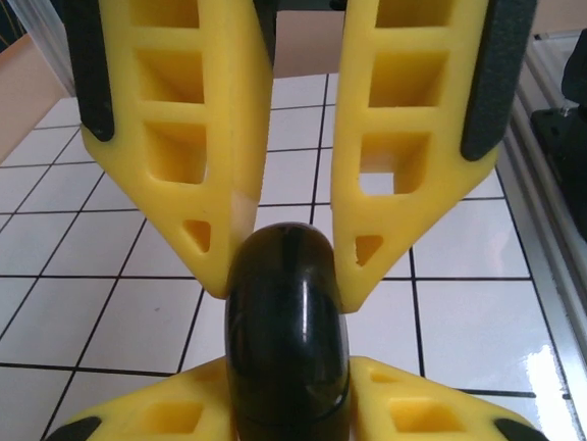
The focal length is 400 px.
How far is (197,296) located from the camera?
390mm

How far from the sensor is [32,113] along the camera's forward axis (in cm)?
68.4

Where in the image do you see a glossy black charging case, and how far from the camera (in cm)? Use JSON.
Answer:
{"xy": [286, 319], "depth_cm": 6.1}

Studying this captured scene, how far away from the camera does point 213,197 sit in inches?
2.71

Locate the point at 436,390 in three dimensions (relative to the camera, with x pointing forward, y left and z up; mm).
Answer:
(69, -25, -29)

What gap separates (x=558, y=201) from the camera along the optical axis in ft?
1.318

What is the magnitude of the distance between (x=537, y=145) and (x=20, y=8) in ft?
2.617

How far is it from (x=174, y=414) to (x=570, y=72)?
1.367 feet

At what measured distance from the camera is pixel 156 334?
368 mm

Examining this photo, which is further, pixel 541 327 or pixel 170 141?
pixel 541 327

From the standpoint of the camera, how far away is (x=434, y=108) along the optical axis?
6.2 cm

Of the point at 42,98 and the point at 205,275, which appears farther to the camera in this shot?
the point at 42,98

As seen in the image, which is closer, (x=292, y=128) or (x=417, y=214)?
(x=417, y=214)

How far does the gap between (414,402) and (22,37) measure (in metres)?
0.840

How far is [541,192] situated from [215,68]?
1.456 ft

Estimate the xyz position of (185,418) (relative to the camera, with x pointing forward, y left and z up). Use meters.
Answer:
(0.067, 0.018, -0.033)

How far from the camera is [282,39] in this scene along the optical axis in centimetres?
67.7

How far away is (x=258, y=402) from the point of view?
0.060 metres
